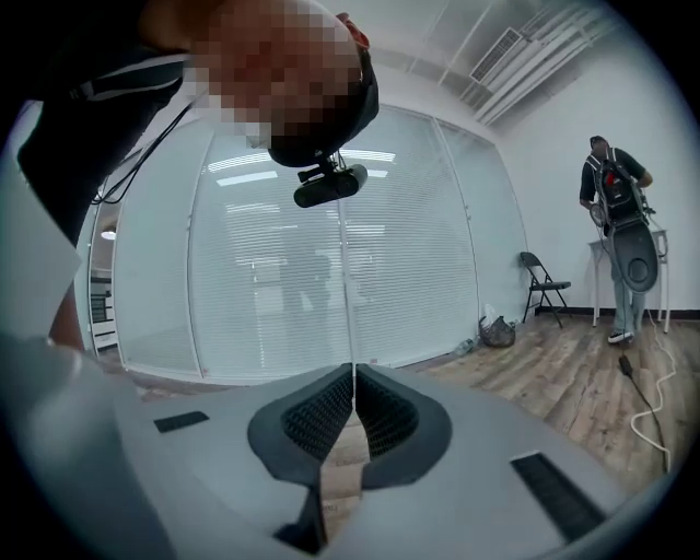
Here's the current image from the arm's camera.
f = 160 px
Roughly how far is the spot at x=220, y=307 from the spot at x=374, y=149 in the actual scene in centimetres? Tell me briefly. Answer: Estimated: 154.7cm.
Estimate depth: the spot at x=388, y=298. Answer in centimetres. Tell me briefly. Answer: 103.4cm or so.
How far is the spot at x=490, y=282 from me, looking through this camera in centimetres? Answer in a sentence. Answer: That's 122.2cm.
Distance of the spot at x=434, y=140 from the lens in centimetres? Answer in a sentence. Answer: I'd estimate 119.8cm.
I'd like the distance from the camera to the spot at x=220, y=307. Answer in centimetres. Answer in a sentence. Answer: The camera is 83.4cm from the spot at x=220, y=307.
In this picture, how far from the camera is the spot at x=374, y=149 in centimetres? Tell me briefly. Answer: Depth: 106.9cm.
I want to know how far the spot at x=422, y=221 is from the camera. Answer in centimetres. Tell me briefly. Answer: 110.8cm, roughly.
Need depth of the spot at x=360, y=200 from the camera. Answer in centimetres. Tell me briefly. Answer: Around 102.7cm.
